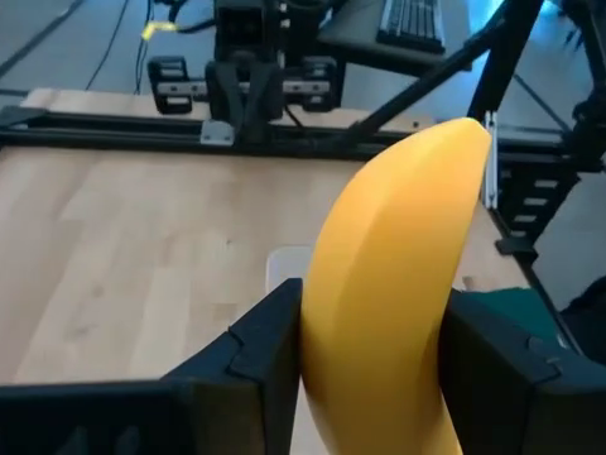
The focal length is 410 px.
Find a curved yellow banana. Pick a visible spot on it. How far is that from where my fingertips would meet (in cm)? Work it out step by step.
Where the fingertips would meet: at (372, 303), depth ~ 11.0 cm
Curved yellow banana: at (390, 240), depth ~ 7.4 cm
Ahead = object depth - fingertip depth = 7.4 - 11.0 = -3.6 cm
Right of the fingertips ~ 0.0 cm
Down from the fingertips ~ -1.7 cm
Distance = sqrt(ahead**2 + right**2 + down**2) = sqrt((-3.6)**2 + 0.0**2 + (-1.7)**2) = 4.0 cm
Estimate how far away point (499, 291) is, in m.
0.482
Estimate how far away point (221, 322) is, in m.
0.426
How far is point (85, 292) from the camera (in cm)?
43.0
